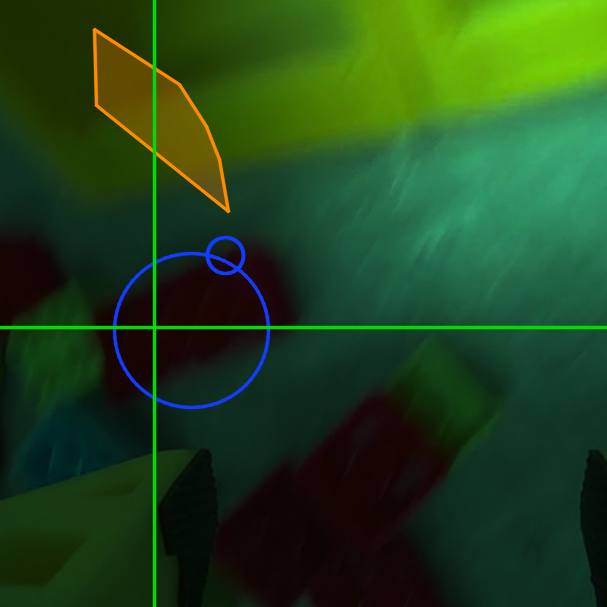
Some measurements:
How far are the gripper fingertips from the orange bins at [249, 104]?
Distance is 134mm.
